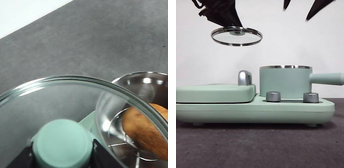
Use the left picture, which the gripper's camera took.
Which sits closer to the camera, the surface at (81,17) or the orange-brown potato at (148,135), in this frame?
the orange-brown potato at (148,135)
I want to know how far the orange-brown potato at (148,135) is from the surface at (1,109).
roughly 19.8 cm
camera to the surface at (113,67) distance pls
roughly 52.4 cm
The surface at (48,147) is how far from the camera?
roughly 10.3 cm
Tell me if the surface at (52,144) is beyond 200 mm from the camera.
nope
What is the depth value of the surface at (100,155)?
roughly 10.0 cm
